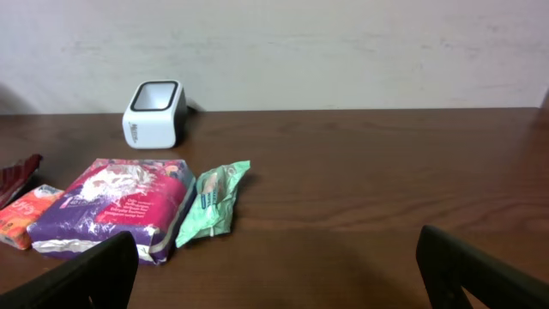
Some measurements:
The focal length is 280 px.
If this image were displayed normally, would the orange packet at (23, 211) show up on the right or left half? Left
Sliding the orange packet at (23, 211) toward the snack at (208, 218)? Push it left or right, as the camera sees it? Right
